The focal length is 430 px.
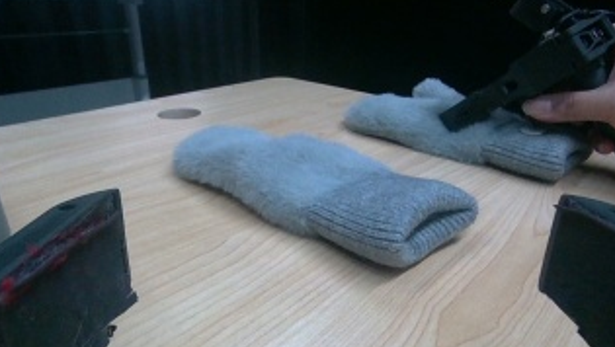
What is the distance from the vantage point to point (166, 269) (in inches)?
8.62

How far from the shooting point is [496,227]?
0.27m

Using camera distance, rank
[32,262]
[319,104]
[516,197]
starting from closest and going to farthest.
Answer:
[32,262] → [516,197] → [319,104]

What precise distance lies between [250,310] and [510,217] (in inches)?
7.40

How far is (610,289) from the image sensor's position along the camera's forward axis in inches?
2.98

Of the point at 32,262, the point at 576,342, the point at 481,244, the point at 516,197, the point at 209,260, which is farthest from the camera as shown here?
the point at 516,197

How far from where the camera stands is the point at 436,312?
0.641ft

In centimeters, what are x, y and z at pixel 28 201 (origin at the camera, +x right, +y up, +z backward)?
(-19.3, -2.0, -28.4)

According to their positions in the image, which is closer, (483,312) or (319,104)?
(483,312)

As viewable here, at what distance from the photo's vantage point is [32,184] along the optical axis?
311 millimetres

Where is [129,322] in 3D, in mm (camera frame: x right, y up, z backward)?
(-79, -66, -182)

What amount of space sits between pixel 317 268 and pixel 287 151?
10.1cm

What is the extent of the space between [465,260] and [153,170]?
0.24 meters

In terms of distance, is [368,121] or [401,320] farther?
[368,121]

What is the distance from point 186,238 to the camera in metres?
0.25

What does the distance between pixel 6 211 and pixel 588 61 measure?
40.6 cm

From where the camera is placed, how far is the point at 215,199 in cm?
29.6

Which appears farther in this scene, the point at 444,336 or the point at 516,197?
the point at 516,197

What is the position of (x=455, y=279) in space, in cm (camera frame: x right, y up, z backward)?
(7.7, -5.5, -21.9)

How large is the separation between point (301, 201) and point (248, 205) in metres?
0.05

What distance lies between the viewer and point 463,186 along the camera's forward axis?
0.33 meters

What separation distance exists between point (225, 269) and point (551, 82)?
0.27 m

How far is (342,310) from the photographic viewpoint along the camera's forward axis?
0.19 metres
